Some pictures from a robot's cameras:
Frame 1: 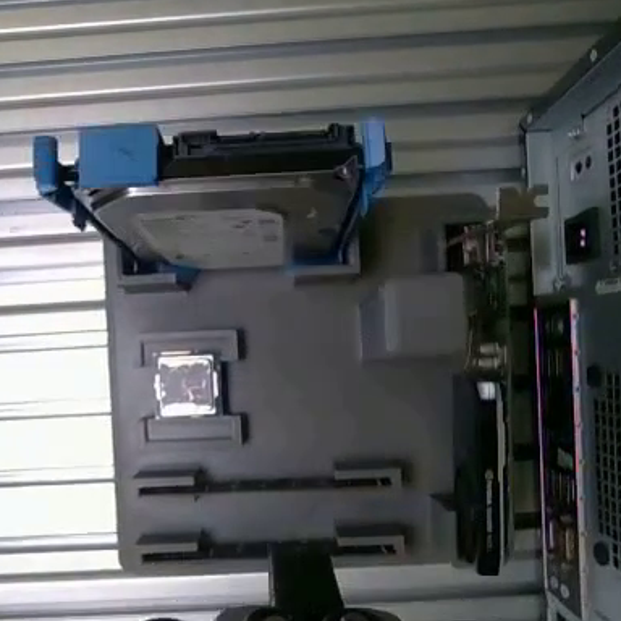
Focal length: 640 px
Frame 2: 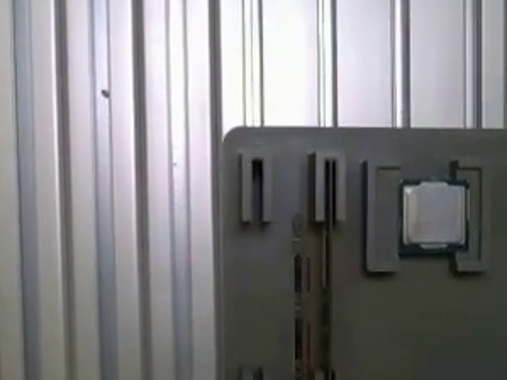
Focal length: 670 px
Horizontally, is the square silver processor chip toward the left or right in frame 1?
left

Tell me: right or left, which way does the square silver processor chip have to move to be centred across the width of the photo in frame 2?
left

